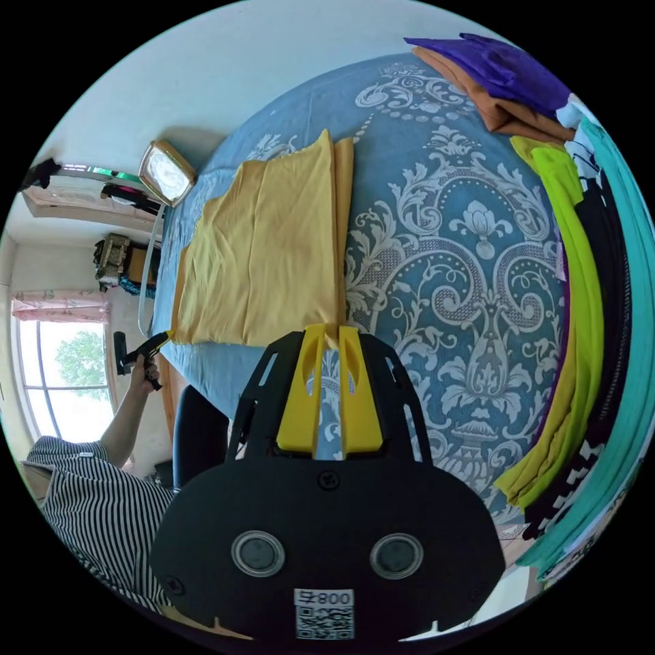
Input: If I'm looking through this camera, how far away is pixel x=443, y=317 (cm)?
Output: 20.9 centimeters.
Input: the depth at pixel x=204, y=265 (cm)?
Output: 53.4 centimeters.
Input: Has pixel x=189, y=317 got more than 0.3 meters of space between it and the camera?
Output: Yes.
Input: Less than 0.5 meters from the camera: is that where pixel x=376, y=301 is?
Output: Yes.
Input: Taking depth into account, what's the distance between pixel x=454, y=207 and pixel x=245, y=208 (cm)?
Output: 46.3 centimeters.
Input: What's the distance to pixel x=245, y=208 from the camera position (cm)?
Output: 40.0 centimeters.
